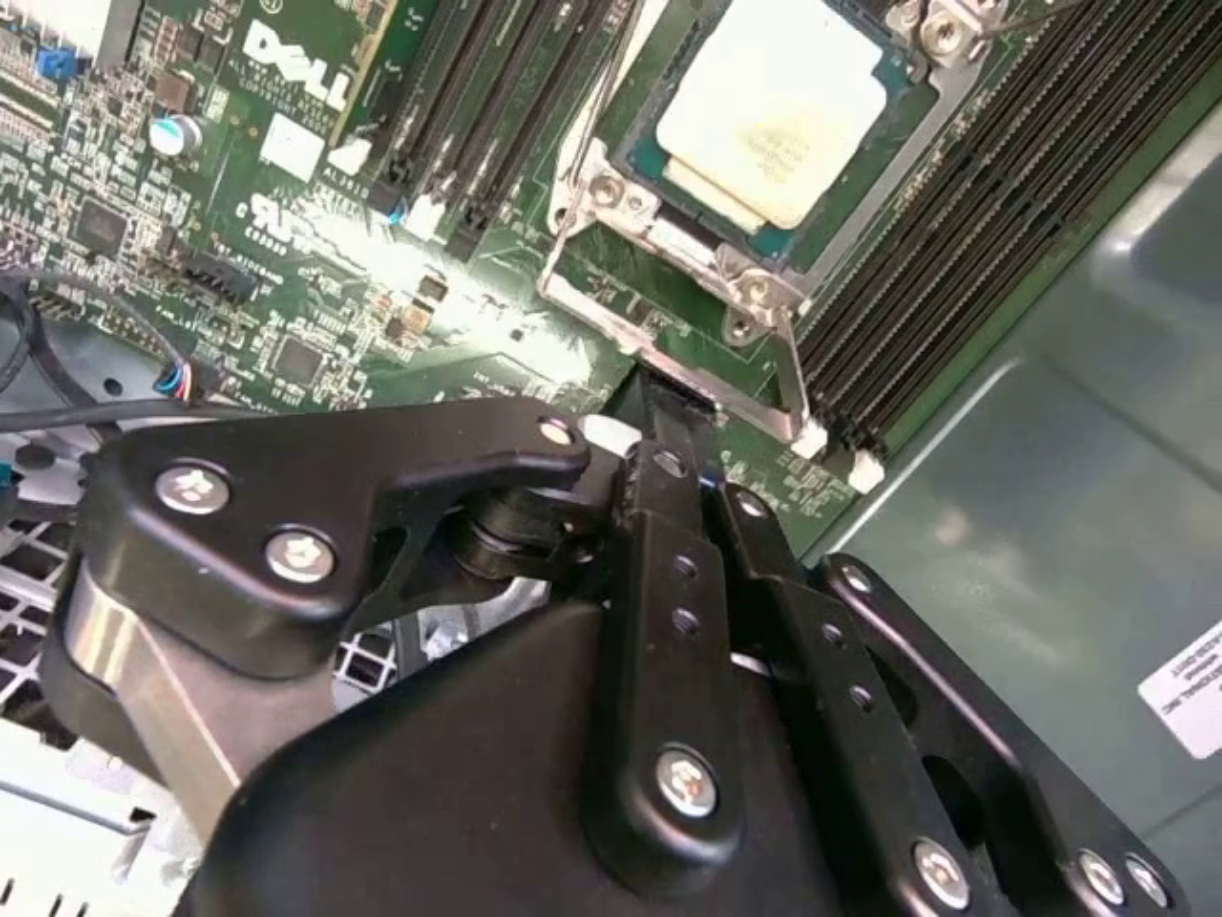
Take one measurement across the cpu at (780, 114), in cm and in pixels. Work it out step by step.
Physical span ~ 4.4 cm
Edge pixels: (694, 57), (848, 160)
Span in pixels = sqrt((848 - 694)**2 + (160 - 57)**2) = 185 px
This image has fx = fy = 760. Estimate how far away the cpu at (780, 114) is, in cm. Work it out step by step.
Depth = focal length * physical span / span in pixels = 760 * 4.4 / 185 = 18.1 cm
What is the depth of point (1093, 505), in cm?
16.1
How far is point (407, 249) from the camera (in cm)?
20.1
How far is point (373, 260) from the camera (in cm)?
20.2
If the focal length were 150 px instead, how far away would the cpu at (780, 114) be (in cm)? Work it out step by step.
Depth = focal length * physical span / span in pixels = 150 * 4.4 / 185 = 3.6 cm
